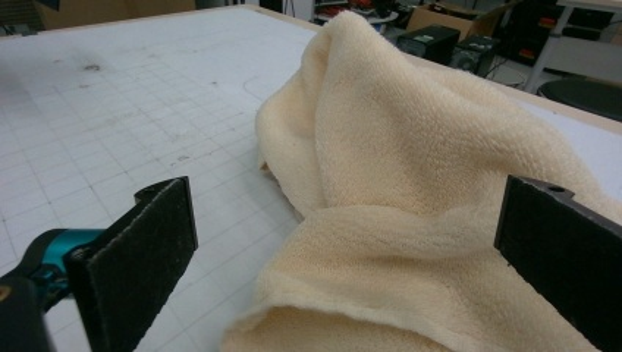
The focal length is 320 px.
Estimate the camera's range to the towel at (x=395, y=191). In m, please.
Roughly 0.146 m from the viewpoint.

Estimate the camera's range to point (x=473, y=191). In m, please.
Roughly 0.126 m from the viewpoint.

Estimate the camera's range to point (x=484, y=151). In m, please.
Roughly 0.119 m from the viewpoint.

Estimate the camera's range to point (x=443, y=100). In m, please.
Roughly 0.129 m from the viewpoint.

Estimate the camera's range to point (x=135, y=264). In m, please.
Roughly 0.064 m from the viewpoint.

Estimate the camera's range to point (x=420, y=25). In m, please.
Roughly 2.394 m from the viewpoint.

